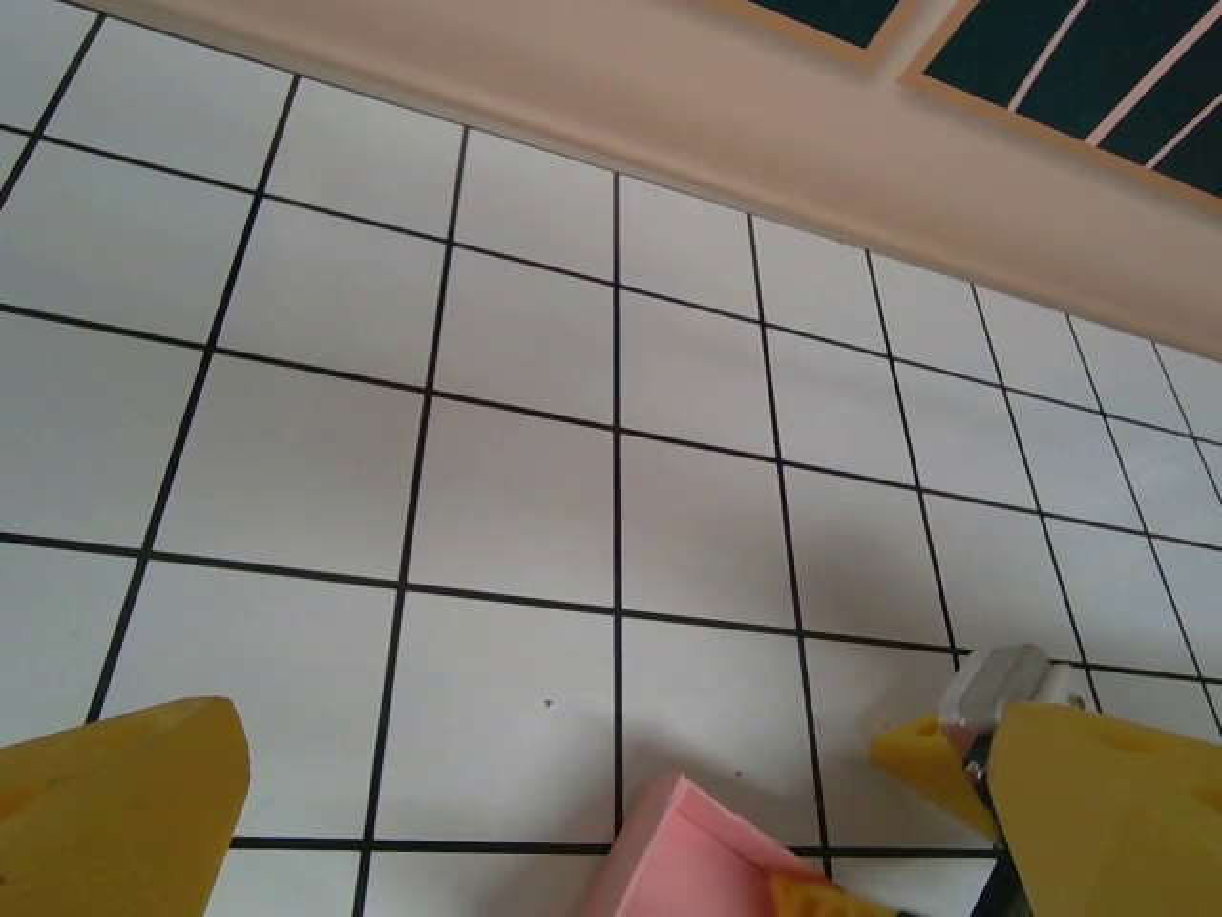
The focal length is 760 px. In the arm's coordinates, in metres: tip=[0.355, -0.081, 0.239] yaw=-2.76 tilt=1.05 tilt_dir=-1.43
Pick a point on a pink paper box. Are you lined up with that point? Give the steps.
Pink paper box: at (684, 858)
Spot straight below the gripper: (381, 852)
Gap right in the image ≈ 0.123 m
Gap up in the image ≈ 0.000 m
Image right, in the arm's axes = (cos(yaw), sin(yaw)) = (cos(-2.76), sin(-2.76)) = (-0.928, -0.372)
Image up, in the arm's axes = (-sin(yaw), cos(yaw)) = (0.372, -0.928)
Move = gap right × image right + gap up × image up = 0.123 × (-0.928, -0.372) + 0.000 × (0.372, -0.928) = (-0.114, -0.046) m
New position = tip + move = (0.355, -0.081) + (-0.114, -0.046) = (0.241, -0.127) m
Length of the move = √((-0.114)² + (-0.046)²) = 0.123 m
Lined up (within 0.02 m)? 0.123 ≥ 0.02, so no
